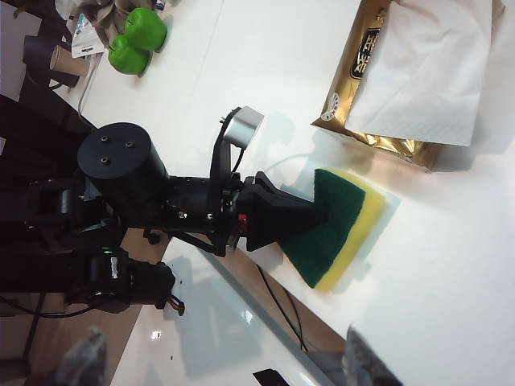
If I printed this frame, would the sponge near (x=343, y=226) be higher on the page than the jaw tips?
Yes
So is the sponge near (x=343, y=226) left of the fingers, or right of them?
Right
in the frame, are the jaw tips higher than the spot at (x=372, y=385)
Yes
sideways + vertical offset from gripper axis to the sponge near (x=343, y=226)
Right by 76 mm; down by 112 mm
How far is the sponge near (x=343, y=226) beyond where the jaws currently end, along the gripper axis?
About 197 mm
